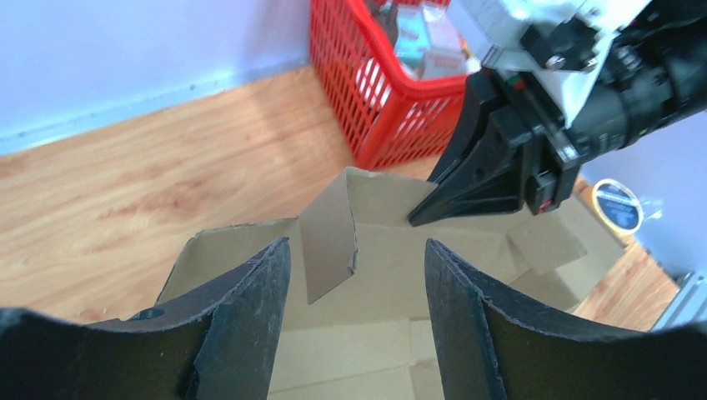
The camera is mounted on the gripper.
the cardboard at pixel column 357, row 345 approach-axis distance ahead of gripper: 6 centimetres.
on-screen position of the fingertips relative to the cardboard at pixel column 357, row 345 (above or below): Above.
